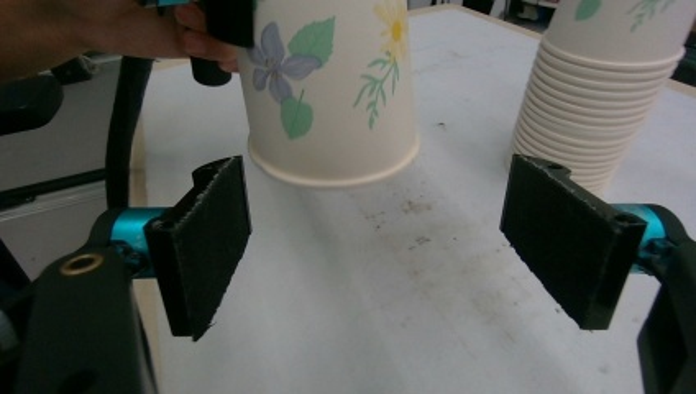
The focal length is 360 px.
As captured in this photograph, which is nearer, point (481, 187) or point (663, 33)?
point (663, 33)

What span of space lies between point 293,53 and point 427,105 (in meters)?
0.27

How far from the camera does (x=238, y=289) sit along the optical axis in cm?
21.0

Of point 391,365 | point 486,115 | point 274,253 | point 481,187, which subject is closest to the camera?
point 391,365

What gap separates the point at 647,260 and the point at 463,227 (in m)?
0.16

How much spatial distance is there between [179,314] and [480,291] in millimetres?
170

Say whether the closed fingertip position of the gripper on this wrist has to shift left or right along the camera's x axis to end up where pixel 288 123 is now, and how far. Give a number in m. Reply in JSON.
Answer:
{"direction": "left", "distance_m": 0.030}

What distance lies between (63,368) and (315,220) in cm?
20.3

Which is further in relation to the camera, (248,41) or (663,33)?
(663,33)

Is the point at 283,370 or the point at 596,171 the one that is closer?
the point at 283,370

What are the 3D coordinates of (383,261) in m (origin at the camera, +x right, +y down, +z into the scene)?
(0.023, 0.039, 0.219)

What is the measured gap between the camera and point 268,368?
0.575 ft

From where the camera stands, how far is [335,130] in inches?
4.84

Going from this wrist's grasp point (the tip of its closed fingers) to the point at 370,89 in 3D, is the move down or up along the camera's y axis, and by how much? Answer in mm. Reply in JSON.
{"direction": "up", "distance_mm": 44}

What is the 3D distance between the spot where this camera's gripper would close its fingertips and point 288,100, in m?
0.05

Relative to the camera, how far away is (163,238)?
0.07 m

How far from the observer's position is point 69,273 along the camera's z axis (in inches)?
2.57

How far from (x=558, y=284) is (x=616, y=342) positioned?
0.13 metres

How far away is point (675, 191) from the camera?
251 mm

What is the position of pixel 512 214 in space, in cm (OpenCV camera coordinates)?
(5.3, 0.5, 11.3)

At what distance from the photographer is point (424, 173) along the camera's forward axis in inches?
11.05

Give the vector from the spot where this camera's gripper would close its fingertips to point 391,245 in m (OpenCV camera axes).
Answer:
(0.020, 0.022, 0.117)

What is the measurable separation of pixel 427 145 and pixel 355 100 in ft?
0.66

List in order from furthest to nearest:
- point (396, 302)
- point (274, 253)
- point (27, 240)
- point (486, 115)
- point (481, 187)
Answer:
point (27, 240) > point (486, 115) > point (481, 187) > point (274, 253) > point (396, 302)

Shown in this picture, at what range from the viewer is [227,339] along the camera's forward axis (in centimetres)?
18.8

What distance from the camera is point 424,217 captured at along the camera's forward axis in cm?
24.6

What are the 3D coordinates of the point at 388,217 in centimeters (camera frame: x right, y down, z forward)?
(2.9, 1.4, 24.7)
